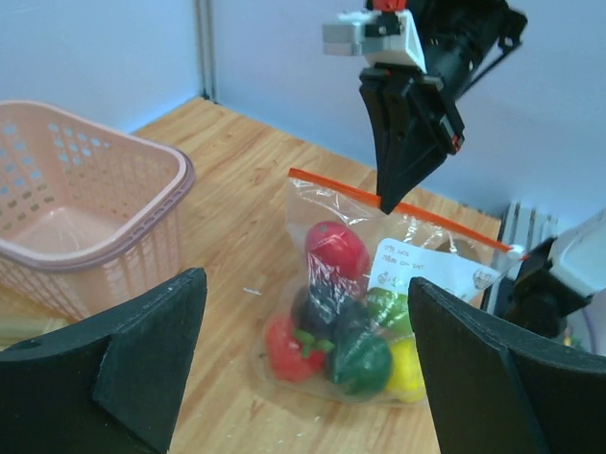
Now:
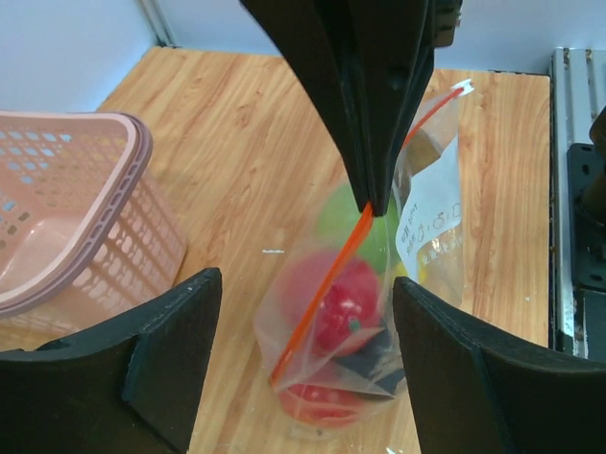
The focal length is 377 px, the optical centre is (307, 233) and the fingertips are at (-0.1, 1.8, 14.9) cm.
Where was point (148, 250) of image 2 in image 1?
[158, 258]
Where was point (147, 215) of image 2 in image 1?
[168, 231]
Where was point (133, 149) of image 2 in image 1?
[181, 179]
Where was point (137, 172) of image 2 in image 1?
[180, 197]
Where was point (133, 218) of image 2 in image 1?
[159, 229]
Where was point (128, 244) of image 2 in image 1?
[148, 248]
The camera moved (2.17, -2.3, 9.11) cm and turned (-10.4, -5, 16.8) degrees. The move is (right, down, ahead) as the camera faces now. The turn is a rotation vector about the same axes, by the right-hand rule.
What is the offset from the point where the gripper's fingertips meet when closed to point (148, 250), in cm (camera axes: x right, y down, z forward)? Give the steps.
In image 1: (158, 258)
Lens distortion: small
Corrected for the turn = (158, 258) rotated by (10.4, 5, -16.8) degrees = (198, 227)
Disparity in x = 198 - 148 = 50 px
Pixels from centre = 198 - 307 = -109 px
Depth = (focal length × move right - pixels from centre × move ahead) / disparity = (377 × 2.17 - (-109) × 9.11) / 50 = (818.09 - (-992.99)) / 50 = 1811.08 / 50 = 36.2 cm
Right of the camera = (x - centre x) × depth / focal length = (148 - 307) × 36.2 / 377 = -15.3 cm
Down from the camera = (y - centre y) × depth / focal length = (250 - 233) × 36.2 / 377 = 1.6 cm
From the fingertips = (right, down, depth) - fingertips = (-15.3, 1.6, 36.2) - (-0.1, 1.8, 14.9) = (-15.2, -0.2, 21.3) cm
Between the fingers? no
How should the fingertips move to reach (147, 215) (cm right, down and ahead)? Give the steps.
In image 1: (168, 231)
Lens distortion: small
Corrected for the turn = (168, 231) rotated by (10.4, 5, -16.8) degrees = (198, 199)
Disparity in x = 198 - 147 = 51 px
Pixels from centre = 198 - 307 = -109 px
Depth = (focal length × move right - pixels from centre × move ahead) / disparity = (377 × 2.17 - (-109) × 9.11) / 51 = (818.09 - (-992.99)) / 51 = 1811.08 / 51 = 35.5 cm
Right of the camera = (x - centre x) × depth / focal length = (147 - 307) × 35.5 / 377 = -15.1 cm
Down from the camera = (y - centre y) × depth / focal length = (215 - 233) × 35.5 / 377 = -1.7 cm
From the fingertips = (right, down, depth) - fingertips = (-15.1, -1.7, 35.5) - (-0.1, 1.8, 14.9) = (-15.0, -3.5, 20.6) cm
Between the fingers? no
